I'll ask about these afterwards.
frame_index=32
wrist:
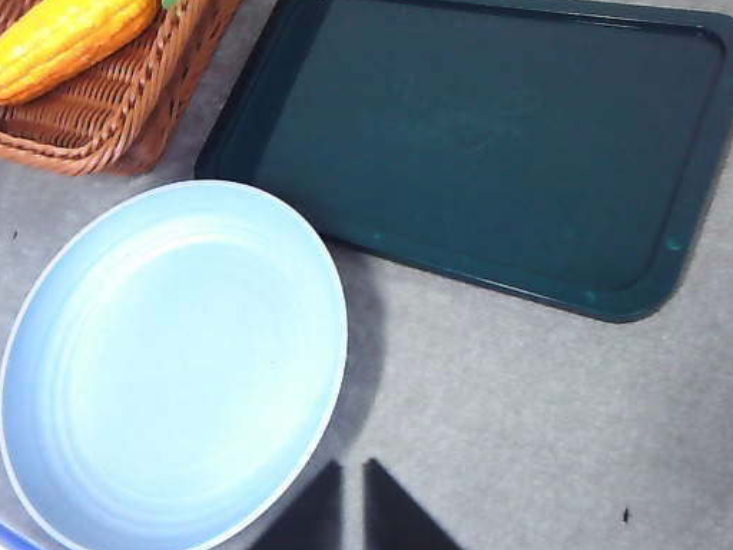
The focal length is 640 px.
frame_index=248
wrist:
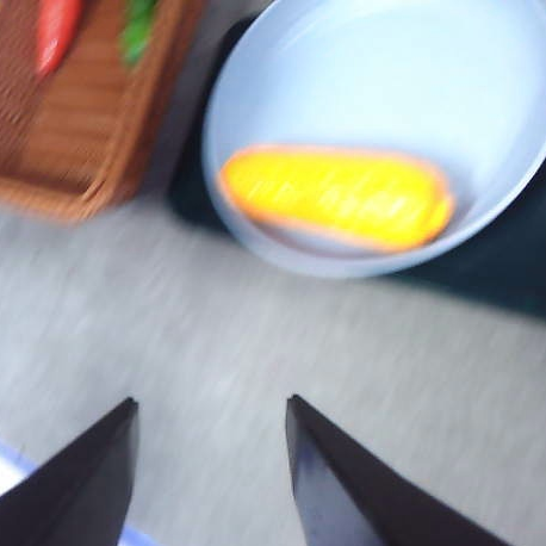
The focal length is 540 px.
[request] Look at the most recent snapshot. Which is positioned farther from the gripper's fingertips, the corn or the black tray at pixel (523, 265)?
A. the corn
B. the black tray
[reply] B. the black tray
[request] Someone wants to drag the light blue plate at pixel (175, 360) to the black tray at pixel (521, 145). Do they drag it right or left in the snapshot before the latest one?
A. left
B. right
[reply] B. right
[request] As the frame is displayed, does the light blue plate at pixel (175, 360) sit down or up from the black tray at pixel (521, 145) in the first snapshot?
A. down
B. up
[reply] A. down
